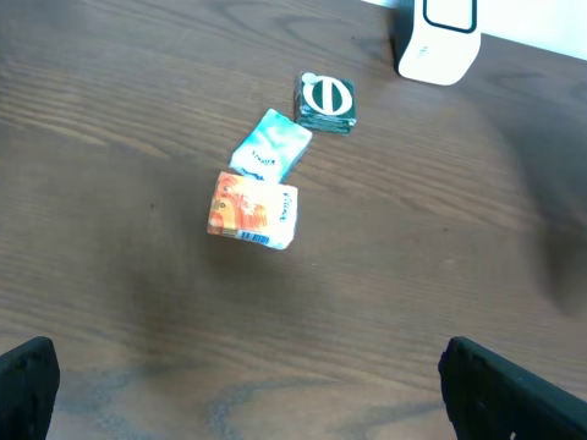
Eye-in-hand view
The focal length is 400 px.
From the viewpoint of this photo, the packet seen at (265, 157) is 37.3 cm away.
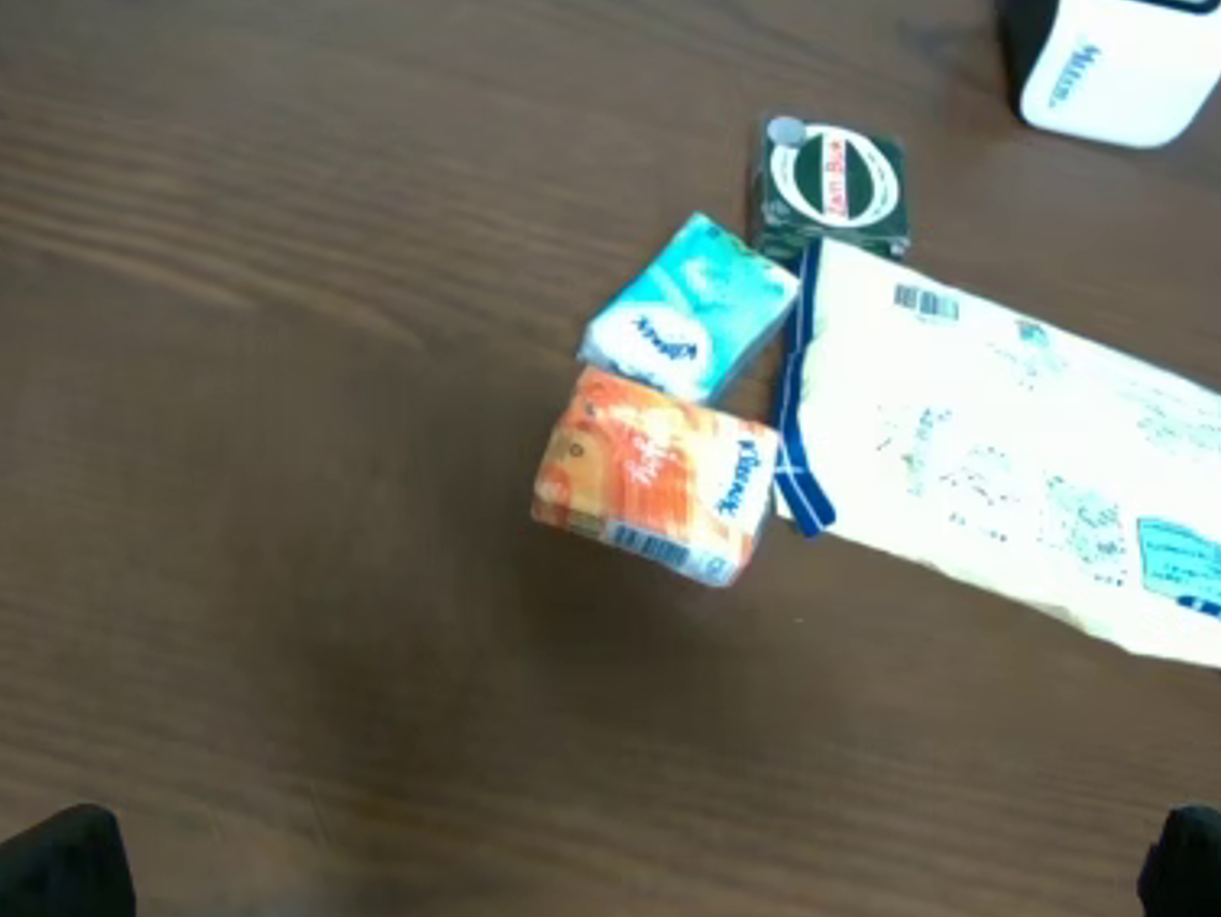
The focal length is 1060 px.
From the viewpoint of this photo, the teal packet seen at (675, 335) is 37.2 cm away.
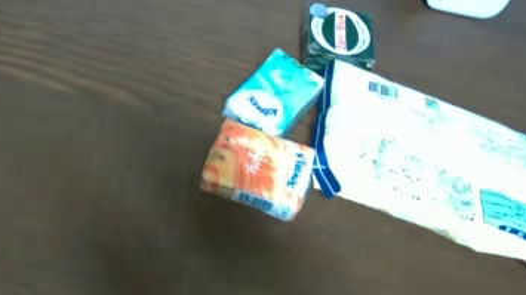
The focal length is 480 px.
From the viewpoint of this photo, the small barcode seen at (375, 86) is 38.4 cm away.
